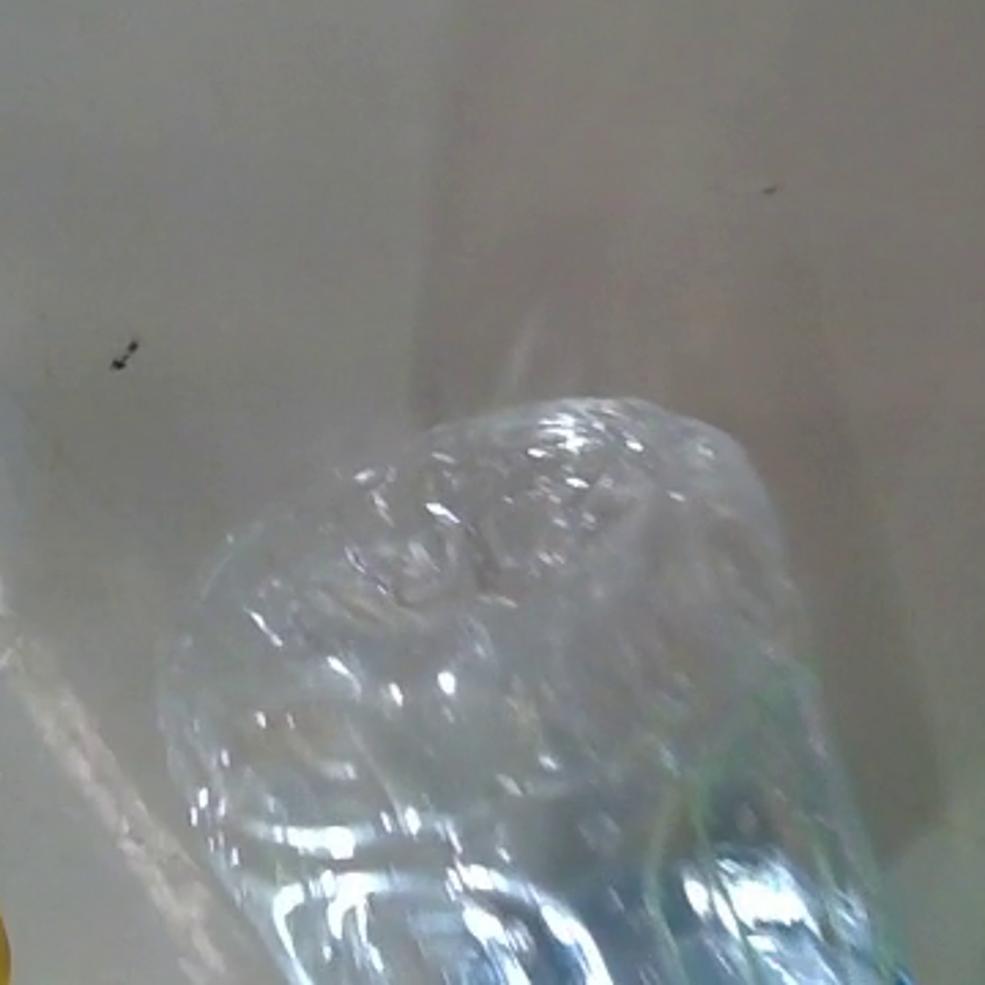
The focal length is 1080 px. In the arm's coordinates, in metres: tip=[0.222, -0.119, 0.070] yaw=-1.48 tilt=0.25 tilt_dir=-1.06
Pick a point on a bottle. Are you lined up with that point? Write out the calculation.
Bottle: pixel (507, 772)
Going straight down, the gripper lands at: (464, 708)
Gap right in the picture: about 0.004 m
Gap up in the picture: about -0.007 m
Picture right, in the arm's axes = (cos(yaw), sin(yaw)) = (cos(-1.48), sin(-1.48)) = (0.091, -0.996)
Picture up, in the arm's axes = (-sin(yaw), cos(yaw)) = (0.996, 0.091)
Move = gap right * picture right + gap up * picture up = 0.004 * (0.091, -0.996) + (-0.007) * (0.996, 0.091) = (-0.007, -0.005) m
Target = tip + move = (0.222, -0.119) + (-0.007, -0.005) = (0.215, -0.124) m
Distance to move = sqrt((-0.007)^2 + (-0.005)^2) = 0.009 m
Lined up (within 0.02 m)? 0.009 < 0.02, so yes
